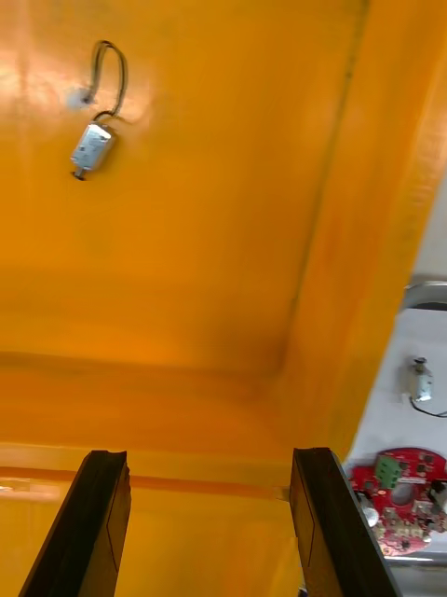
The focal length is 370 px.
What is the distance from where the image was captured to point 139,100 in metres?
0.175

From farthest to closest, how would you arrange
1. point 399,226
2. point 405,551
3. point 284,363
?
point 405,551 → point 284,363 → point 399,226

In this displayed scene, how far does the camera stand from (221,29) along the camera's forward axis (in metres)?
0.167

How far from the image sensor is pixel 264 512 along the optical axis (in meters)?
0.185

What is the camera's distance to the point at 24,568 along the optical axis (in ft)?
0.944

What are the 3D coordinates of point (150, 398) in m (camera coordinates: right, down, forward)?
(-0.036, 0.060, 0.203)

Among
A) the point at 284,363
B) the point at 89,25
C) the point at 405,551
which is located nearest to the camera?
the point at 89,25

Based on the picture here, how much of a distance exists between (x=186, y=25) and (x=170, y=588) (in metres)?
0.398

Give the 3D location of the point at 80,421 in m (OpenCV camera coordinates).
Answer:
(-0.066, 0.065, 0.179)

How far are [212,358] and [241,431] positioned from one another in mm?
51

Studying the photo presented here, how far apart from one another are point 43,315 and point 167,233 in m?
0.087

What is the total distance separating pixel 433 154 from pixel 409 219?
0.076 feet

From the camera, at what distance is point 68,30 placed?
163mm

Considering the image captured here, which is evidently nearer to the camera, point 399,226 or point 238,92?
point 399,226

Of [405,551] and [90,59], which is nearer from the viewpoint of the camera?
[90,59]

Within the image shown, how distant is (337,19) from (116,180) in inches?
5.09

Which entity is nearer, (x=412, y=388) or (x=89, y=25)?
(x=89, y=25)

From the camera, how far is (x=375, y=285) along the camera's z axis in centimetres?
14.3

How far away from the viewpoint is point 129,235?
0.197 meters

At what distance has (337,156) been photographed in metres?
0.185

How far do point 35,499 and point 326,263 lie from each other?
18.3 cm

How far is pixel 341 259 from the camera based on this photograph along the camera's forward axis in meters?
0.169

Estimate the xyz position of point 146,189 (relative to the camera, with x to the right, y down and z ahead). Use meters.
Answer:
(-0.035, -0.052, 0.190)
